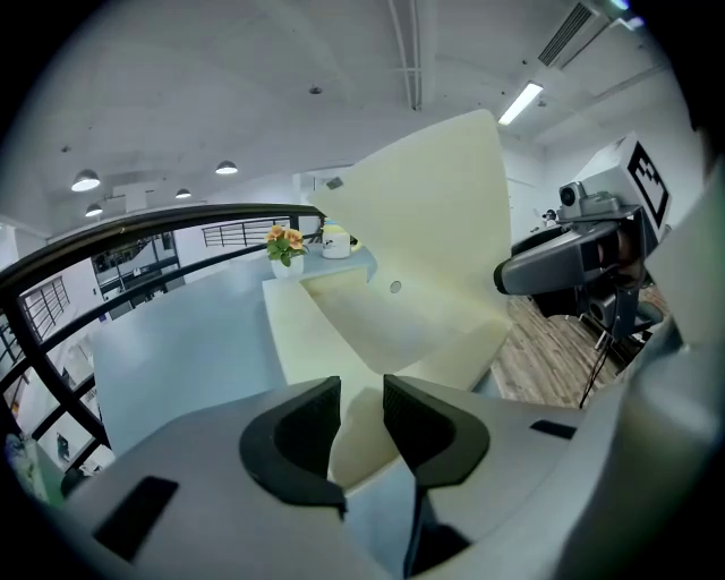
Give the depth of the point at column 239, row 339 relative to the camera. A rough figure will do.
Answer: about 23 centimetres
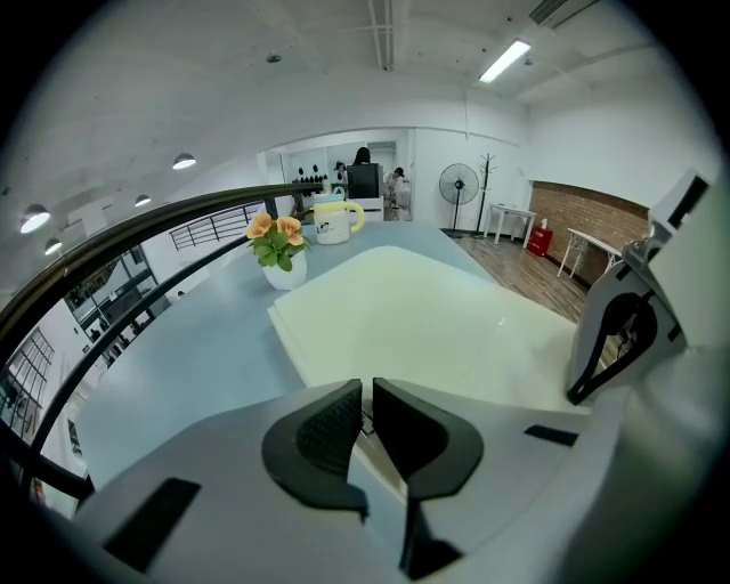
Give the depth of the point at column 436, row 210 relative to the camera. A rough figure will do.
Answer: about 330 centimetres
